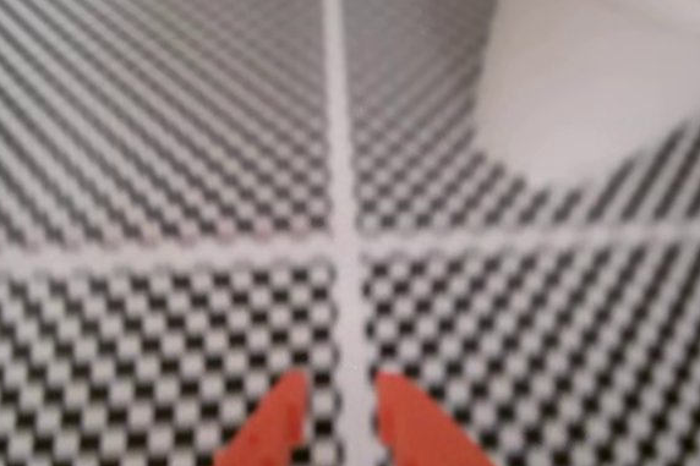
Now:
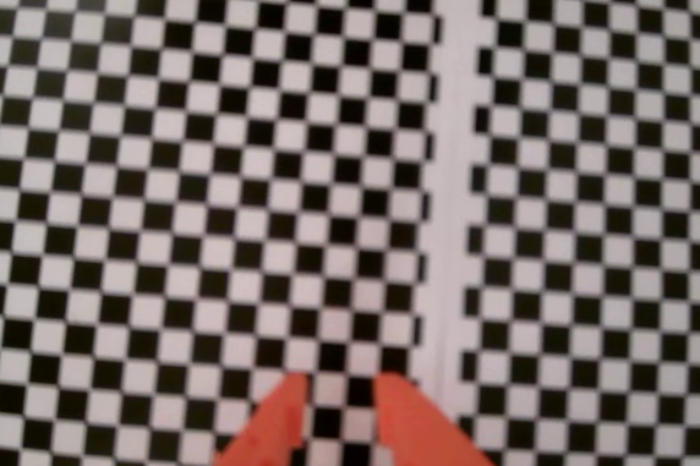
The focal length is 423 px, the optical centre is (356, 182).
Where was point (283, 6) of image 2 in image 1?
[228, 310]
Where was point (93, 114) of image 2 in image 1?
[85, 417]
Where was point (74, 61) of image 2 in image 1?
[73, 376]
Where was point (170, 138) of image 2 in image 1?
[143, 429]
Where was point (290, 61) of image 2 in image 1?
[234, 350]
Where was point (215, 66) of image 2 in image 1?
[179, 363]
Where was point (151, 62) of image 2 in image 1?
[131, 368]
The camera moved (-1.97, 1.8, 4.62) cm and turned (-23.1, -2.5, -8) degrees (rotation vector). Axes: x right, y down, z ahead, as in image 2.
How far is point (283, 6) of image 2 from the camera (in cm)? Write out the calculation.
In image 1: (228, 310)
Lens distortion: small
With the camera's turn undone = (228, 310) rotated by (23.1, 2.5, 8) degrees = (247, 119)
Parallax in y = 119 - 6 = 113 px
Pixels from centre = 119 - 182 = -63 px
Depth = (focal length · move down - pixels from centre · move ahead) / parallax = (423 · 1.8 - (-63) · 4.62) / 113 = (761.4 - (-291.06)) / 113 = 1052.46 / 113 = 9.3 cm
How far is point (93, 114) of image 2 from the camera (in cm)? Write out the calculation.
In image 1: (85, 417)
Lens distortion: small
With the camera's turn undone = (85, 417) rotated by (23.1, 2.5, 8) degrees = (122, 191)
Parallax in y = 191 - 114 = 77 px
Pixels from centre = 191 - 182 = 9 px
Depth = (focal length · move down - pixels from centre · move ahead) / parallax = (423 · 1.8 - 9 · 4.62) / 77 = (761.4 - 41.58) / 77 = 719.82 / 77 = 9.3 cm
